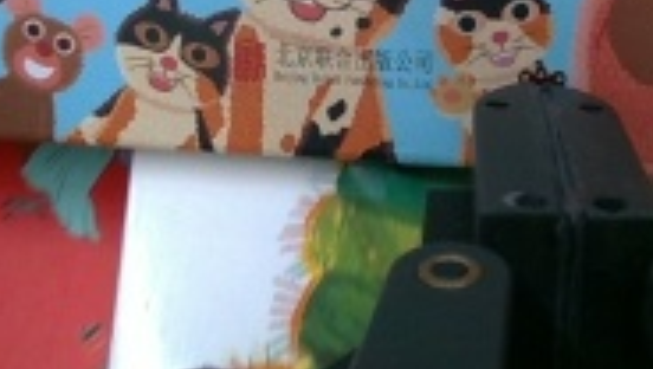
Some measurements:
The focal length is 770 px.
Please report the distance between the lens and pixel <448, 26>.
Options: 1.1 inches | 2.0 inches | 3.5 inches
3.5 inches
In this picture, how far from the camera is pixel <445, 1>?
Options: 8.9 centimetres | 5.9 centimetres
8.9 centimetres
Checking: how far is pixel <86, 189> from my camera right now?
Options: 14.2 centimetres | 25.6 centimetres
14.2 centimetres
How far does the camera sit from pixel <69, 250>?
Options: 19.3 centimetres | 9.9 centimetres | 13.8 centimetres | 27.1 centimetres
13.8 centimetres
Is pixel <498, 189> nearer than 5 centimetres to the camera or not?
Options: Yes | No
No
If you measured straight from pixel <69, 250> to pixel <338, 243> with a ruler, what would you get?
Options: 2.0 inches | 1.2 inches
2.0 inches
